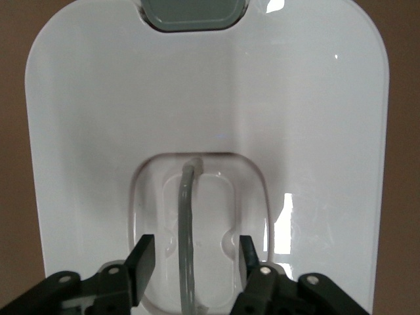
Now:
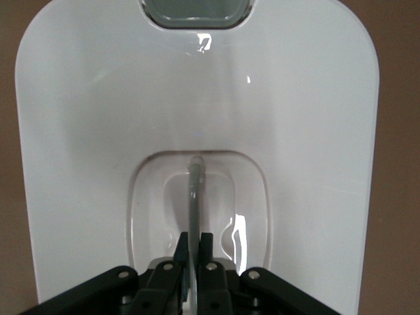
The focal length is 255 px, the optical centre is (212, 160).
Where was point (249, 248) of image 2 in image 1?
out of view
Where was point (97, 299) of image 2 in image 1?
on the gripper
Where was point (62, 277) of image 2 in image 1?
out of view
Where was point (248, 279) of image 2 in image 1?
on the gripper
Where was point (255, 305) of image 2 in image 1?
on the gripper
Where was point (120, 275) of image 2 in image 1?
on the gripper
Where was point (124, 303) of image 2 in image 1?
on the gripper
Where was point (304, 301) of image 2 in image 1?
on the gripper
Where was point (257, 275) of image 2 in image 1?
on the gripper
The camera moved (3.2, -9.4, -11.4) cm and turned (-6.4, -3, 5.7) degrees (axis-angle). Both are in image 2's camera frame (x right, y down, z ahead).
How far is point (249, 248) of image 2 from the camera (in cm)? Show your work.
Match in image 1: out of view, so can't triangulate
Depth by eye ≈ 16.8 cm
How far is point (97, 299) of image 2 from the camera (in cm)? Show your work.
Match in image 1: it moves with the camera, so can't triangulate
Depth by eye ≈ 9.7 cm
